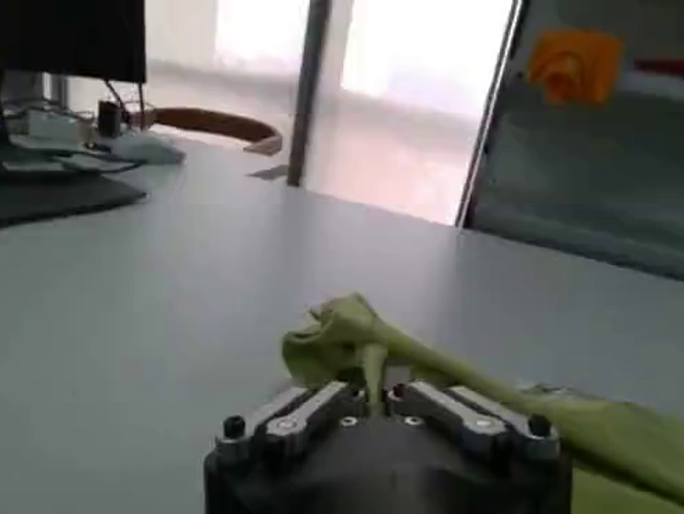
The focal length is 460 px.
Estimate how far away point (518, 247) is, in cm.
60.4
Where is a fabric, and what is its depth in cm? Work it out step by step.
Position in the image: (577, 56)
Edge pixels: (529, 66), (619, 66)
Span in the image = 619 - 529 = 90 px
Real span ≈ 18.5 cm
Depth = focal length * real span / span in the image = 460 * 18.5 / 90 = 94.6 cm
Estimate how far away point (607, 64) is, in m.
0.99
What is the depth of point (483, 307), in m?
0.39
